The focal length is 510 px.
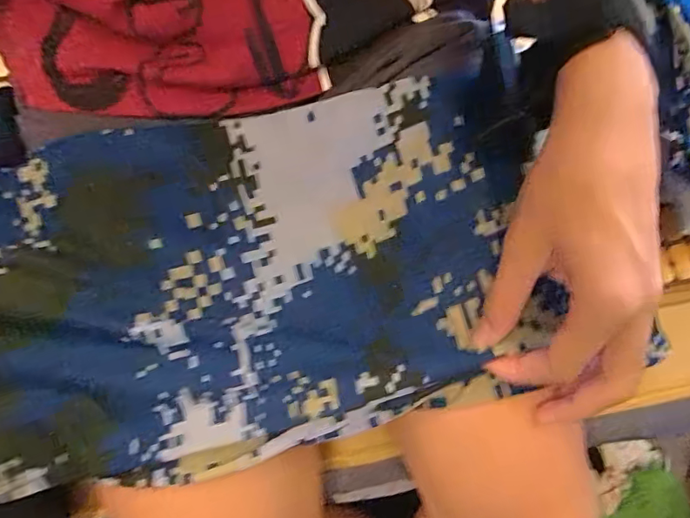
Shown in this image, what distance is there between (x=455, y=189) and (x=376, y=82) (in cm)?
8.5

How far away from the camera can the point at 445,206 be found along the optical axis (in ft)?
0.969

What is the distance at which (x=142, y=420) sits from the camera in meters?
0.302

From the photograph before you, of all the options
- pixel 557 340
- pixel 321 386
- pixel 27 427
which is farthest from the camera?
pixel 27 427

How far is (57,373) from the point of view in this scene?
1.031 feet

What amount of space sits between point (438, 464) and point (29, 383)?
0.811 ft

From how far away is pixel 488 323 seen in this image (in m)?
0.272

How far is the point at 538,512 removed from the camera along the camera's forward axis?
10.84 inches

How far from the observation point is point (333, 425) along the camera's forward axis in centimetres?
30.0

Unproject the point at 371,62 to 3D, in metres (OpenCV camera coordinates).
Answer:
(0.018, -0.123, 0.327)

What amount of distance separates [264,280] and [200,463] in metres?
0.113

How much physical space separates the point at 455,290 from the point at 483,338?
32 millimetres

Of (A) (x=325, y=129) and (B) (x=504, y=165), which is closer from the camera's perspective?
(B) (x=504, y=165)

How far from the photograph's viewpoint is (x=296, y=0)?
30.5cm

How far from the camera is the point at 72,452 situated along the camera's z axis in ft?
1.011

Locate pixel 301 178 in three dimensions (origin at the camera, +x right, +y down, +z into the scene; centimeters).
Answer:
(-2.5, -5.0, 32.6)

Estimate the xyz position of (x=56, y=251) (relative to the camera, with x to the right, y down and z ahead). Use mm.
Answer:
(-168, -4, 325)

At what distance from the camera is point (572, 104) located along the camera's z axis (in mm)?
230

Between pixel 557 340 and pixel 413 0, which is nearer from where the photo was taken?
pixel 557 340

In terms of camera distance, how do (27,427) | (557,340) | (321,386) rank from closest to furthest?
(557,340) → (321,386) → (27,427)

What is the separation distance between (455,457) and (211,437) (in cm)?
14.6

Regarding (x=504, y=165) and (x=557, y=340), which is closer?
(x=557, y=340)

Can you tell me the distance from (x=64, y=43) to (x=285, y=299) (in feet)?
0.677
